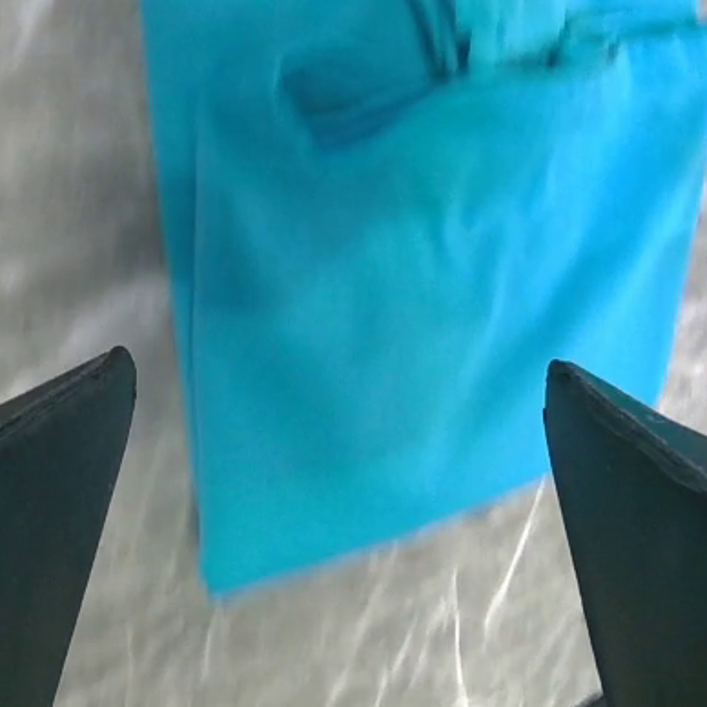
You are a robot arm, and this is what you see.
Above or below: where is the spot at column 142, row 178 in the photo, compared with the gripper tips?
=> Above
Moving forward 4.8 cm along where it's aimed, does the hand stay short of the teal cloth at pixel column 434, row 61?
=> Yes
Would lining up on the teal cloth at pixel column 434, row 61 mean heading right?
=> Yes
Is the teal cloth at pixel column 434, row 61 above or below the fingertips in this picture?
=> Above
